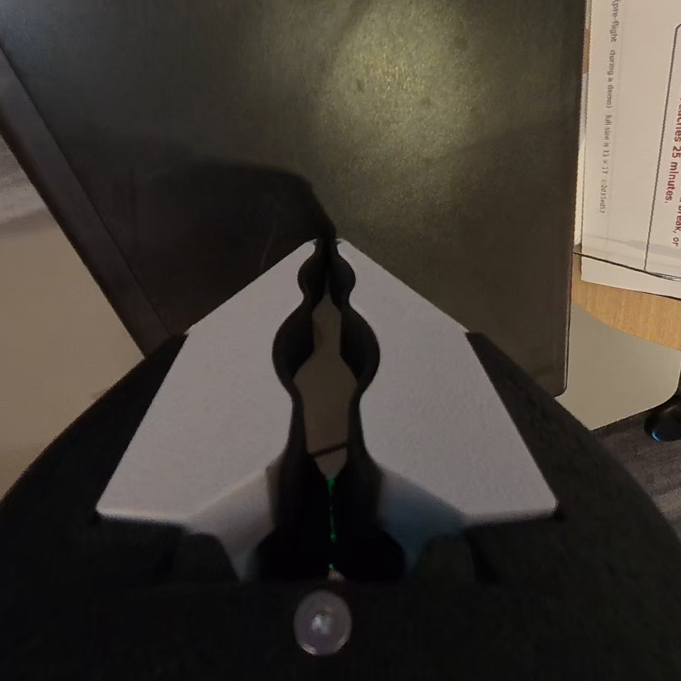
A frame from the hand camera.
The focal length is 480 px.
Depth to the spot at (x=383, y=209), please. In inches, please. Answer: 6 in
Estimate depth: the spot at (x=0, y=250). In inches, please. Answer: 13 in
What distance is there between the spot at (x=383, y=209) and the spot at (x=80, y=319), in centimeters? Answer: 33 cm
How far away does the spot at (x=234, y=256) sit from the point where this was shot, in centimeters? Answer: 15 cm
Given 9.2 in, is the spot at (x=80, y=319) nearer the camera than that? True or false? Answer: false
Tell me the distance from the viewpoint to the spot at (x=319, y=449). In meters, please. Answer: 0.21 m
